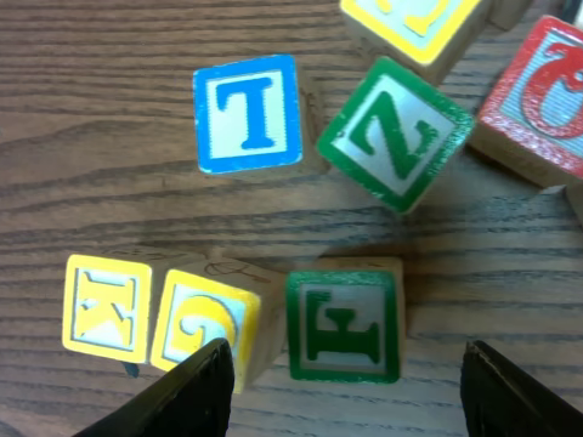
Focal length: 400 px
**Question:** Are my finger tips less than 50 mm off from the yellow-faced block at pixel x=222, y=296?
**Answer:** Yes.

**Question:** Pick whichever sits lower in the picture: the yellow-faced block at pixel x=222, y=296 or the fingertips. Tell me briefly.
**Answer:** The fingertips are lower in the picture.

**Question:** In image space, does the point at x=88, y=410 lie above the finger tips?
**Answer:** No.

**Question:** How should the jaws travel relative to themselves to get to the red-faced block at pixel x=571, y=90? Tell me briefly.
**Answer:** 53 mm right, 60 mm up and 24 mm forward in the hand's frame.

